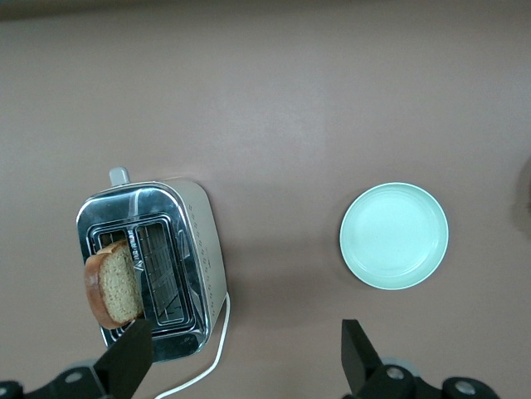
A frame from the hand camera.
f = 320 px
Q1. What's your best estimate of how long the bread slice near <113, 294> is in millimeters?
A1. approx. 101mm

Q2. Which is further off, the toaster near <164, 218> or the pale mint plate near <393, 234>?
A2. the pale mint plate

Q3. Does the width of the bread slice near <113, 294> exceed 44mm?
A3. yep

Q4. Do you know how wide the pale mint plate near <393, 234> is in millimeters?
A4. approx. 198mm

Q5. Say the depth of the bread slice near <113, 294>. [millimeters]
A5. approx. 407mm

